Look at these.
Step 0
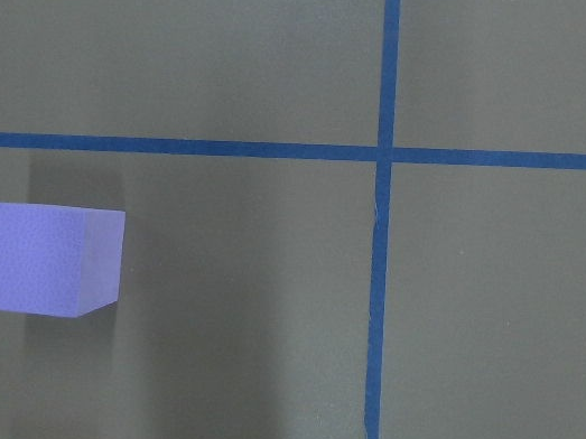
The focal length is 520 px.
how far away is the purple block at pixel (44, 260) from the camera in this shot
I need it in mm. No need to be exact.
About 292 millimeters.
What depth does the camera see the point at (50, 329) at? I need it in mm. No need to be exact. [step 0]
About 356 millimeters.
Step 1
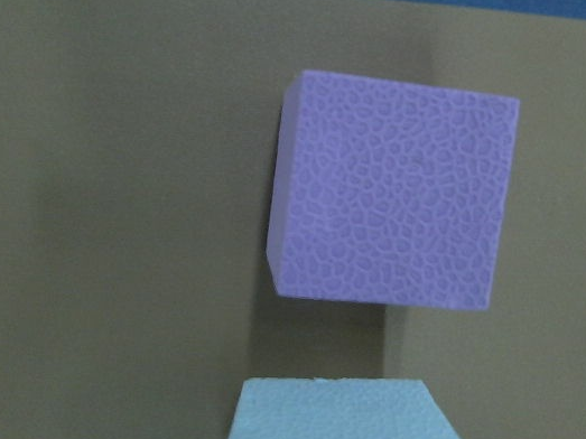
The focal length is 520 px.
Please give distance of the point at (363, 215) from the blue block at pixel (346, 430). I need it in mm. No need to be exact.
About 55 millimeters.
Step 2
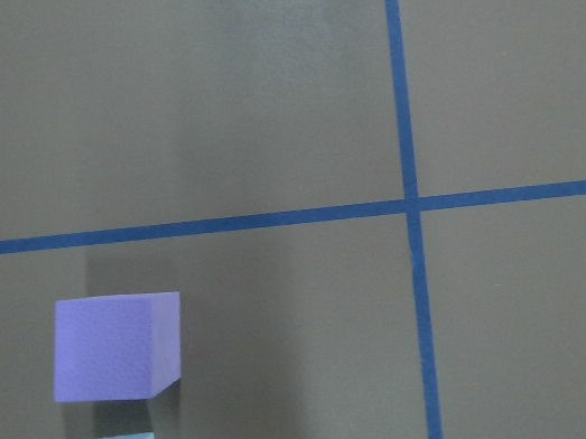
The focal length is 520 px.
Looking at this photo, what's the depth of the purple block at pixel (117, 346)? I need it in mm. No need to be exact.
About 314 millimeters.
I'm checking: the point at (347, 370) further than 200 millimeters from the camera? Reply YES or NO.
YES.
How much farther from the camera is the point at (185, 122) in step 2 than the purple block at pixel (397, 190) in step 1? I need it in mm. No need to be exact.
245 millimeters.
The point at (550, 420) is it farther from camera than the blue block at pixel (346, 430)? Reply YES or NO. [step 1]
YES.
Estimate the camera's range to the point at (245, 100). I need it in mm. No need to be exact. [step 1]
About 190 millimeters.
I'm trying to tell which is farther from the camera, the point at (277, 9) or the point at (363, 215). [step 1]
The point at (277, 9).
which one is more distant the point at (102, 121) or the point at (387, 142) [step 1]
The point at (102, 121).
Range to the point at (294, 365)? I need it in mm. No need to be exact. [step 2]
About 368 millimeters.
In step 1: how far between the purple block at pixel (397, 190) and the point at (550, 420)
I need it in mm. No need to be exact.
About 153 millimeters.
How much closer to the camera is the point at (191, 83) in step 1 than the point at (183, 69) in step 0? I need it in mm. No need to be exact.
159 millimeters.
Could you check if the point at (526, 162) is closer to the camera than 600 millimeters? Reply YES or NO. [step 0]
YES.
